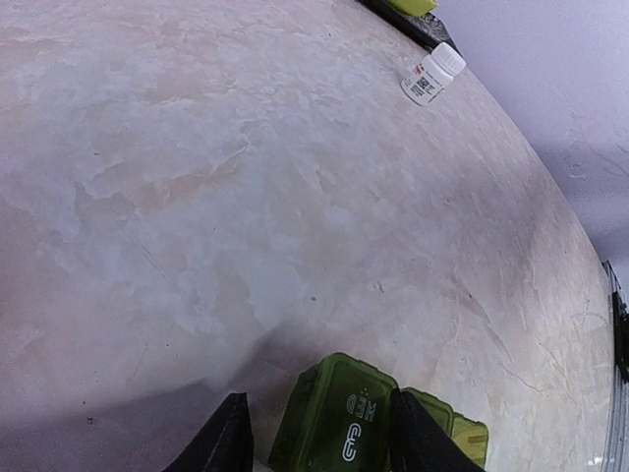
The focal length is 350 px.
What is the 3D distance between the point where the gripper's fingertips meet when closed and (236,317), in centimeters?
4.1

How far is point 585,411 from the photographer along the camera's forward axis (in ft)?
0.719

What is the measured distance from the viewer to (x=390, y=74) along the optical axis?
0.299 meters

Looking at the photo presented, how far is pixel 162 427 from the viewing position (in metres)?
0.083

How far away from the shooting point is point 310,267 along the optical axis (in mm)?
140

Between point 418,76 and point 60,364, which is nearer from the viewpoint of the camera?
point 60,364

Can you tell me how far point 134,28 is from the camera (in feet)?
0.503

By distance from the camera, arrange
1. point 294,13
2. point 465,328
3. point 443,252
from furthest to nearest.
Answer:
1. point 294,13
2. point 443,252
3. point 465,328

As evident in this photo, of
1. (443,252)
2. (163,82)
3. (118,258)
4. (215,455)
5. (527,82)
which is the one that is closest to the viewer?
(215,455)

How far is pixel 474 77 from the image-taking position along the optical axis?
531 millimetres

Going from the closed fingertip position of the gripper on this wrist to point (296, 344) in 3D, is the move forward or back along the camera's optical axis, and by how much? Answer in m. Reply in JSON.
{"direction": "forward", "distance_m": 0.026}

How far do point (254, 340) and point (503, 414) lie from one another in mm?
152

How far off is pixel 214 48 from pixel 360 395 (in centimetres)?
19.3

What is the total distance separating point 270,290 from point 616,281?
2.441 feet

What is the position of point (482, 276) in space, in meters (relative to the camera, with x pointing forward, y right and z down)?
(0.210, 0.109, 0.027)

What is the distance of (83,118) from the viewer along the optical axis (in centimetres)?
11.4

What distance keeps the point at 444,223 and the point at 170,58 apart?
0.190 meters

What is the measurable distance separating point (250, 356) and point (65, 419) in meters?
0.063

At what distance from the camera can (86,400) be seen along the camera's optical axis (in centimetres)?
7.5

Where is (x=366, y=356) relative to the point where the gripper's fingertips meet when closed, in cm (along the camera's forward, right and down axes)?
(3.9, 1.9, -0.3)

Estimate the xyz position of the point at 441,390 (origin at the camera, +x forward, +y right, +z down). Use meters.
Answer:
(0.145, 0.059, 0.072)

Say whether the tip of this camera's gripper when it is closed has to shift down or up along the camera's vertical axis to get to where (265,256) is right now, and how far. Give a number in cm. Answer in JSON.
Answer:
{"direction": "up", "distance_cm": 4.3}

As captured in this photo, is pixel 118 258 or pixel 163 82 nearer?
pixel 118 258

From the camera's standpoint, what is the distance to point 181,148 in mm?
134

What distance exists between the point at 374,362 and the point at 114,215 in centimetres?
11.4

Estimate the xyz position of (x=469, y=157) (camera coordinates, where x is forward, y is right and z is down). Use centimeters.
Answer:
(29.9, 14.4, -7.4)

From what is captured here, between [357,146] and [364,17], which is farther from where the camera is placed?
[364,17]
